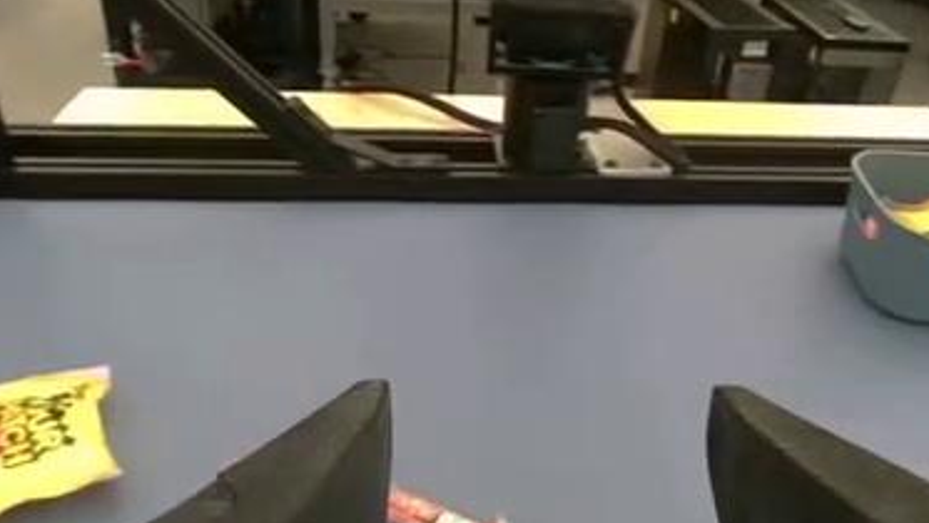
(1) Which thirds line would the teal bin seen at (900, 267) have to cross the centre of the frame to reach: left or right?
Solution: left
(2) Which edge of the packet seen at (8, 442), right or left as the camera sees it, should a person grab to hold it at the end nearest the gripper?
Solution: right
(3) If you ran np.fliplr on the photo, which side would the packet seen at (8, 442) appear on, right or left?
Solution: right
